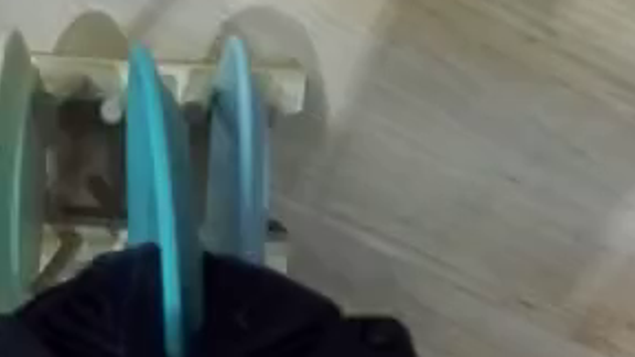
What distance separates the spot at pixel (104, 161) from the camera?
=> 32.7 centimetres
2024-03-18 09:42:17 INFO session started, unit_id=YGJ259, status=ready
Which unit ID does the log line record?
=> YGJ259
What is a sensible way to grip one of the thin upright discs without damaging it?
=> Gently, by its rim
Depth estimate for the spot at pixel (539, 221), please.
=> 34.5 centimetres
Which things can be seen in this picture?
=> Upright plate-like discs in a pale rack, a dark gripper and a wood-look surface.
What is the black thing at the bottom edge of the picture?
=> Probably the gripper
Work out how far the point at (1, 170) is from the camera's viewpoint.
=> 21.5 centimetres
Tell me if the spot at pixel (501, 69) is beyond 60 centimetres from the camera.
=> no
